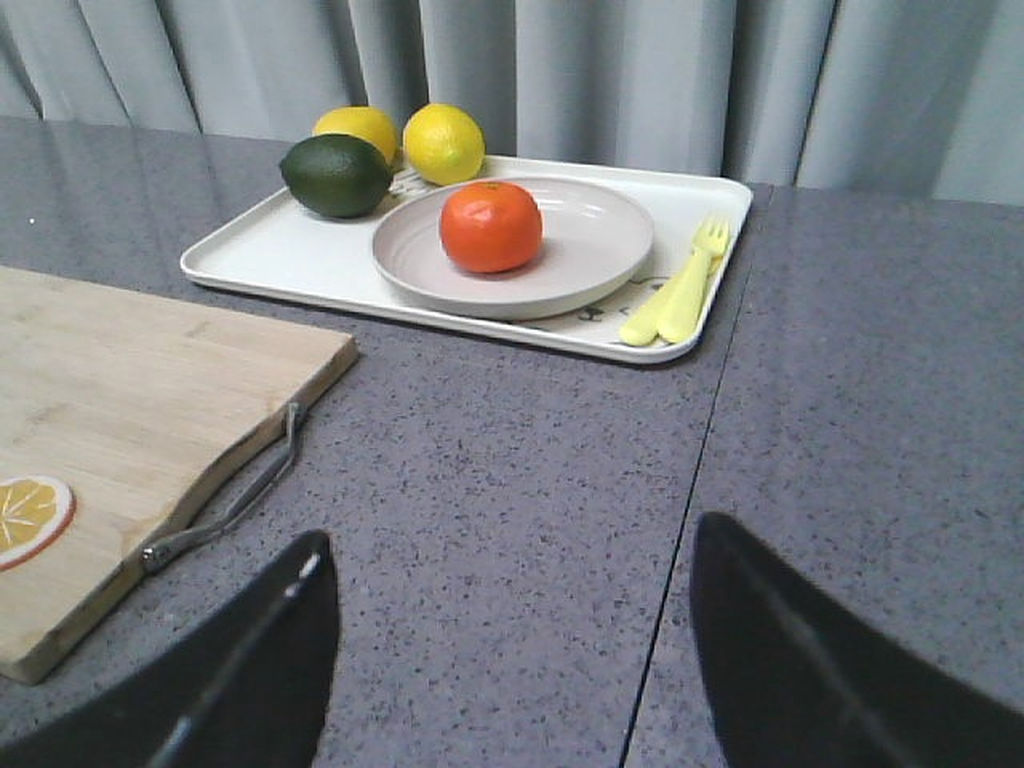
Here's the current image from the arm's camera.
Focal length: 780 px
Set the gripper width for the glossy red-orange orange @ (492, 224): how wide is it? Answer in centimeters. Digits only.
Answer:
6.9
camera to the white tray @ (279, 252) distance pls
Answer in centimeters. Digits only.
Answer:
61.0
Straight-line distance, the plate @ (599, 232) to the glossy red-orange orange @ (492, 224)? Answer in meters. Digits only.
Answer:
0.113
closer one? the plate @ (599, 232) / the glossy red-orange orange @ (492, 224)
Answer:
glossy red-orange orange
